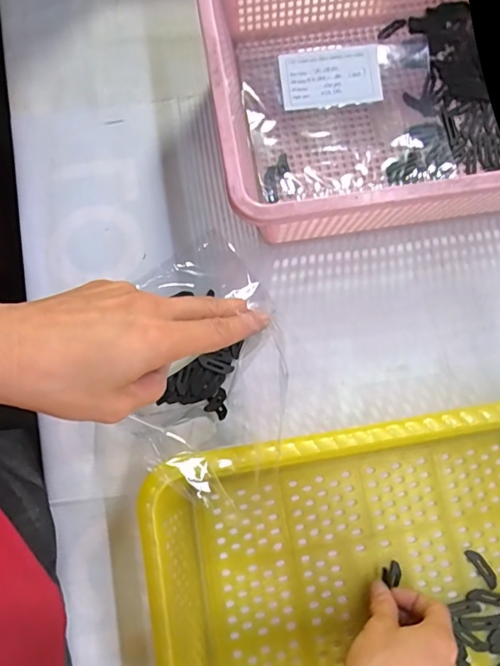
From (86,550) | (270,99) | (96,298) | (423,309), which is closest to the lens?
(96,298)

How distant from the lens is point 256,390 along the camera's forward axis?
437 mm

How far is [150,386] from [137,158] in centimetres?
32.3

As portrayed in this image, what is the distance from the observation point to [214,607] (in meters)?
0.402

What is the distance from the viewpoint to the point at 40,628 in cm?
31.7

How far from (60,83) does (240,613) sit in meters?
0.557

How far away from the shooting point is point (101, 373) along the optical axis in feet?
0.707

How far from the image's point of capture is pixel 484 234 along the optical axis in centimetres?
48.0

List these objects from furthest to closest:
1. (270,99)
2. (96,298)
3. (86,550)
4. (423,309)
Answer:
(270,99) → (423,309) → (86,550) → (96,298)

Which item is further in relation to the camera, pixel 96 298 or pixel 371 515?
pixel 371 515

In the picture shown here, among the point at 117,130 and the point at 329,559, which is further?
the point at 117,130

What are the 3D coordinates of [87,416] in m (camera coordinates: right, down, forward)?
(-0.080, 0.041, 0.232)

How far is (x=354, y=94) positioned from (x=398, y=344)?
10.97 inches

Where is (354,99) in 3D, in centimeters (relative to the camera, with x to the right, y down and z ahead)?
(11.5, -25.5, 51.5)

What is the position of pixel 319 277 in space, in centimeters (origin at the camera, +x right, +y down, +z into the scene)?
(6.9, -5.6, 46.9)

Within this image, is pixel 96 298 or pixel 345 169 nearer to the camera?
pixel 96 298

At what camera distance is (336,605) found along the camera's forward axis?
40.3 centimetres

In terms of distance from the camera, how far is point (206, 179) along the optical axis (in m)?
0.493

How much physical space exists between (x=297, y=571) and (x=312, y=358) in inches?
7.41

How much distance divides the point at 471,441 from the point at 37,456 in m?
0.402

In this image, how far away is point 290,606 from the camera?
40.3 cm

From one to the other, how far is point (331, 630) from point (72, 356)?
0.340 m

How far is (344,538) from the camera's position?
41.5 cm
